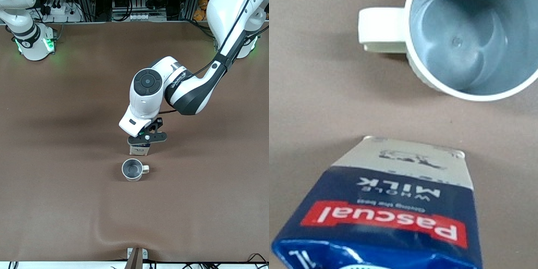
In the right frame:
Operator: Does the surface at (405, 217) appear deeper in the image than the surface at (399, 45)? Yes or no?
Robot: no
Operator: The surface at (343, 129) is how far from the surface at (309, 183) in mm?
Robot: It's about 50 mm.
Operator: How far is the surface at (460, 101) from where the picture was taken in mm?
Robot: It's roughly 321 mm from the lens.
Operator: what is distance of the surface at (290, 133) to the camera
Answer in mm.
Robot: 322 mm or so.
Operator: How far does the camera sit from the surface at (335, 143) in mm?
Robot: Approximately 324 mm.
